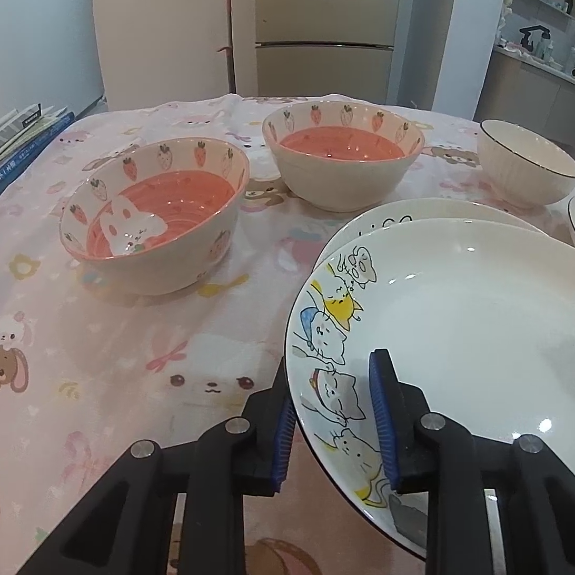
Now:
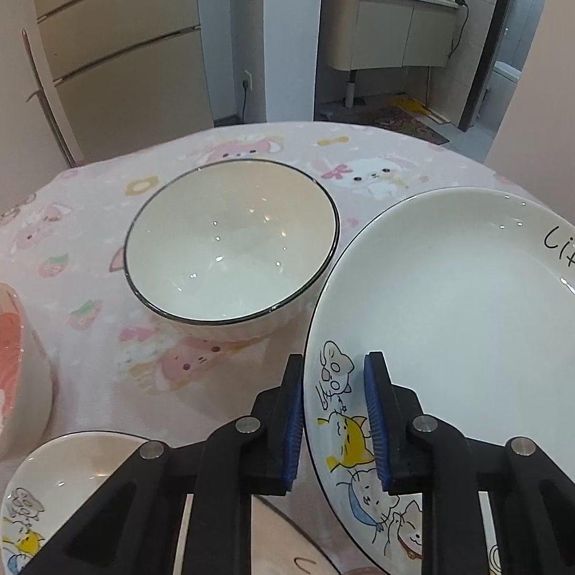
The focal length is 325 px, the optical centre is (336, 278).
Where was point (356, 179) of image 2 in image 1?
hidden
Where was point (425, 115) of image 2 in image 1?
hidden
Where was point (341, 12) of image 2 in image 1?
[503, 75]
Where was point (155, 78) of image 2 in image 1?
[345, 78]
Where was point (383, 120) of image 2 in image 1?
hidden
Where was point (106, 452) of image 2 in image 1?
[476, 207]
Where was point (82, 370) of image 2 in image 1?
[408, 190]
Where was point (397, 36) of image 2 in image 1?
[543, 108]
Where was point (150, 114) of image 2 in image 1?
hidden
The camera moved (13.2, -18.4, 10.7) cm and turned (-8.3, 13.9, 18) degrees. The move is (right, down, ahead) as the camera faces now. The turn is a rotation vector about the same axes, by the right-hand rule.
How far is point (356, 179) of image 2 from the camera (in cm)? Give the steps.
In image 1: hidden, so can't triangulate
Estimated depth: about 28.1 cm
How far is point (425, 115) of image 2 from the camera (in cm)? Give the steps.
In image 1: hidden, so can't triangulate
Estimated depth: about 186.9 cm
